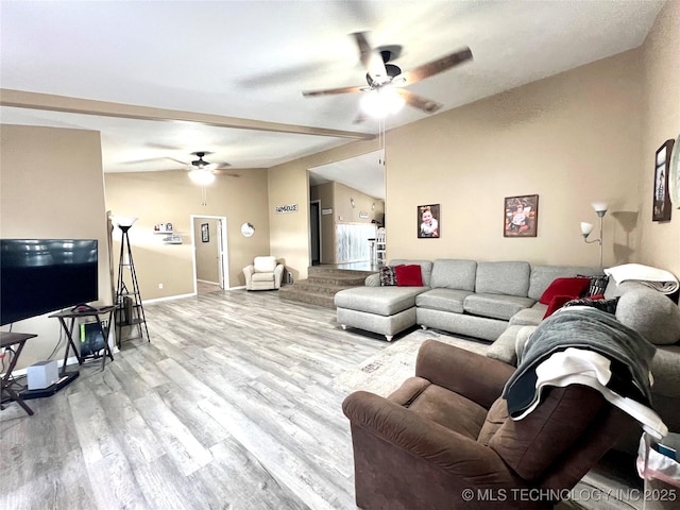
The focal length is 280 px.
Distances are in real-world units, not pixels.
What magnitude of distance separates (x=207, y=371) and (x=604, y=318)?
3.32m

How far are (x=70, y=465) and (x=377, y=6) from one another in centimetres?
382

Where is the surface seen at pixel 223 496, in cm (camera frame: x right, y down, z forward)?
(-65, 136, 159)

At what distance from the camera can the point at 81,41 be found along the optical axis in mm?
2121

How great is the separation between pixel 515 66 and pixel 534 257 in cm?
241

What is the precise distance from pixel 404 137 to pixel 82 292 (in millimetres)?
5208

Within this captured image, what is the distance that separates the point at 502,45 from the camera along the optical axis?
109 inches

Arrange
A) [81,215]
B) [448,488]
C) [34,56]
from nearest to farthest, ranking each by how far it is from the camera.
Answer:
[448,488]
[34,56]
[81,215]

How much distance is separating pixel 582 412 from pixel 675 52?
2.94 metres

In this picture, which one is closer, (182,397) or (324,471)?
(324,471)

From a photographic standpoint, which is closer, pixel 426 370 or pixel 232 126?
pixel 426 370

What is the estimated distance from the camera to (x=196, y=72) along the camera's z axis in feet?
8.90

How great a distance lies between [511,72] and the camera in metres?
3.40

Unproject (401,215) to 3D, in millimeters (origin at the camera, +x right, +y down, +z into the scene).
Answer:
(1167, -761, 5426)

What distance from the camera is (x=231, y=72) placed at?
2.78 m

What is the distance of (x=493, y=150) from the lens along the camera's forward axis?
4219 mm

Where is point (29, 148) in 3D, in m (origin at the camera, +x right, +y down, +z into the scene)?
(-3.39, -1.16, 3.10)

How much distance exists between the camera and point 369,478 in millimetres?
1379

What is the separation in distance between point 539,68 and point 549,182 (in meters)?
1.38

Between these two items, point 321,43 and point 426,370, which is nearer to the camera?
point 426,370

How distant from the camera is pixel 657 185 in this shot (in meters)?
2.53

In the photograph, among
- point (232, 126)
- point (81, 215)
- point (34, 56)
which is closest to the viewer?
point (34, 56)

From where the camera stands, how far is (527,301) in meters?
3.51
